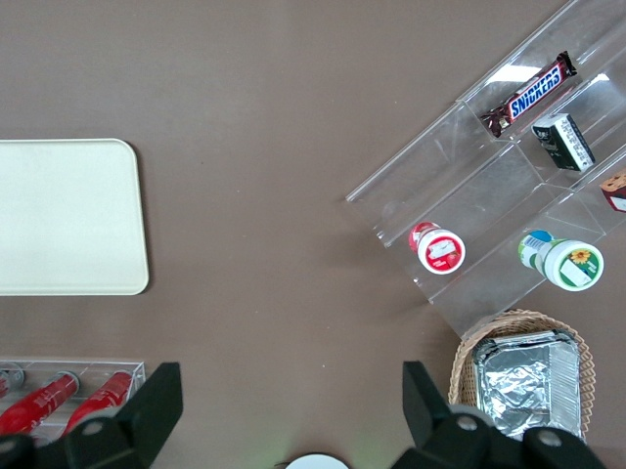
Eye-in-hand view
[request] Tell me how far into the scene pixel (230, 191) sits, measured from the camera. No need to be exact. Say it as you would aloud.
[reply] Six hundred eighteen millimetres
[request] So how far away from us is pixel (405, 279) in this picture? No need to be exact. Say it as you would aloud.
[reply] Six hundred thirty-nine millimetres
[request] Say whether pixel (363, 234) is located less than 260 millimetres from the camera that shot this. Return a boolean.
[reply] False
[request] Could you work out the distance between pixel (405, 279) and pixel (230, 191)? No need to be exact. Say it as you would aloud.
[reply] Three hundred eighteen millimetres
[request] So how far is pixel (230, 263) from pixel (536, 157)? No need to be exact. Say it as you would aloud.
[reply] Five hundred nine millimetres
